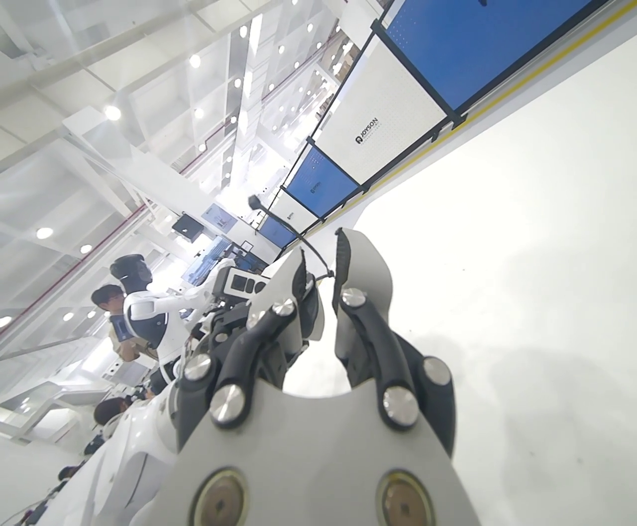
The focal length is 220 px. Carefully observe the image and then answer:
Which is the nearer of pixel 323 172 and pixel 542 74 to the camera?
pixel 542 74

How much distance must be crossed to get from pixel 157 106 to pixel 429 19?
158.17 inches

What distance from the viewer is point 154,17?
2888mm

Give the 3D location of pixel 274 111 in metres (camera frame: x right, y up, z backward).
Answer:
(-1.407, 3.324, -5.405)

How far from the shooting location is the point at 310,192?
11.586 feet

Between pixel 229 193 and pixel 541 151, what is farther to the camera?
pixel 229 193

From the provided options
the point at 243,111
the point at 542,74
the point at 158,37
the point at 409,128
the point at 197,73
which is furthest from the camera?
the point at 243,111

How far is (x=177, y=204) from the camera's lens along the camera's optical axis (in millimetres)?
3447

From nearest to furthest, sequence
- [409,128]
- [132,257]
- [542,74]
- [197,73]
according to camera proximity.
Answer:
1. [132,257]
2. [542,74]
3. [409,128]
4. [197,73]

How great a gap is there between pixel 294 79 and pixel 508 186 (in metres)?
6.529

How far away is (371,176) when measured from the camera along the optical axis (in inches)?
111.10

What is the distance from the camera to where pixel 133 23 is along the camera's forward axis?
108.93 inches

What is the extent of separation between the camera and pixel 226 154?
5.325 meters

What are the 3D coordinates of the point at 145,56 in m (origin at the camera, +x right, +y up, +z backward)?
(-2.457, 2.506, -2.906)

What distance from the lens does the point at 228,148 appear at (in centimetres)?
523.8

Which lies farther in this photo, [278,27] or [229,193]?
[229,193]

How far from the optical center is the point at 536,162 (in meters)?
0.265

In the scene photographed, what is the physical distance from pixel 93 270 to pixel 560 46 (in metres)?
6.511

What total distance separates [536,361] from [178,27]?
15.825ft

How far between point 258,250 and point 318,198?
1670 millimetres

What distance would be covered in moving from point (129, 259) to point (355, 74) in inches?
90.33

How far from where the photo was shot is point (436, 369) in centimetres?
6.9

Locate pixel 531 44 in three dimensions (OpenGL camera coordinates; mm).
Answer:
(1348, 1373, -1497)
